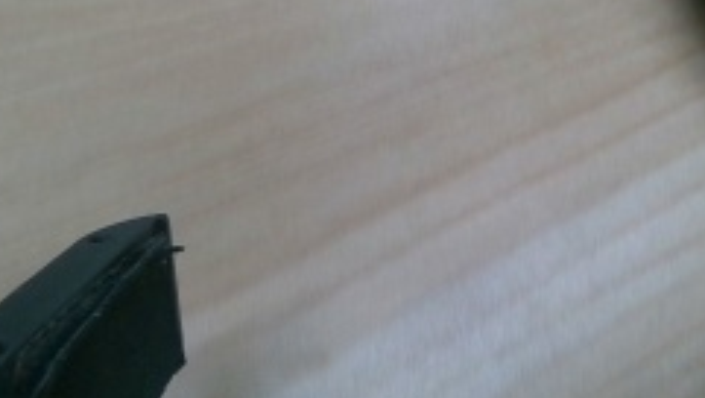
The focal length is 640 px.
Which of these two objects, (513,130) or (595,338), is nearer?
(595,338)

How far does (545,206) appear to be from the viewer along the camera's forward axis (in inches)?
5.43

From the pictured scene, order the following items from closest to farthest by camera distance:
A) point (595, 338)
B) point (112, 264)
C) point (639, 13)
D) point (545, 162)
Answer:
1. point (112, 264)
2. point (595, 338)
3. point (545, 162)
4. point (639, 13)

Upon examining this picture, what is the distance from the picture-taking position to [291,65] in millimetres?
158

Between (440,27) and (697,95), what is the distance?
6.7cm

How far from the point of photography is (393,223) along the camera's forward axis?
136mm

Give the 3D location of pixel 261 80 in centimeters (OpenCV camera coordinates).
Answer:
(-2.2, -2.9, 15.6)

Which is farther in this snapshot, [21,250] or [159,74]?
[159,74]

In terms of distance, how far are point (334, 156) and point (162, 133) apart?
0.131ft

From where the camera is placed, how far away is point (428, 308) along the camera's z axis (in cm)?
12.6

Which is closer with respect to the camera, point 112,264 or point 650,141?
point 112,264

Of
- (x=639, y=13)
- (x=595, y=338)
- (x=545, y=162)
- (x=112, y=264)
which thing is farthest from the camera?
(x=639, y=13)

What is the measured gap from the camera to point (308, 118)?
150mm

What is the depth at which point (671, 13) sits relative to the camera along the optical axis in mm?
168

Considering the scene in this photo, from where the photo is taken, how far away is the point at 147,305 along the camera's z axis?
0.085 meters

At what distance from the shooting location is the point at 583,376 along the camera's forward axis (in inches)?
4.70

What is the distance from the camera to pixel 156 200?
13.9 cm

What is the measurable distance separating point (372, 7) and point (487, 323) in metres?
0.089

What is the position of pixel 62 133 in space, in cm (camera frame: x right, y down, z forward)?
(-6.6, -1.5, 14.8)

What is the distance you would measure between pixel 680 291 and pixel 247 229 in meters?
0.092

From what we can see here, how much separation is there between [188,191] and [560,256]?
0.081 metres

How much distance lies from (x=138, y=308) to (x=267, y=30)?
0.099 m

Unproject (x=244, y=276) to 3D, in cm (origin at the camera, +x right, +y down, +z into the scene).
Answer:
(-2.2, 1.6, 13.0)
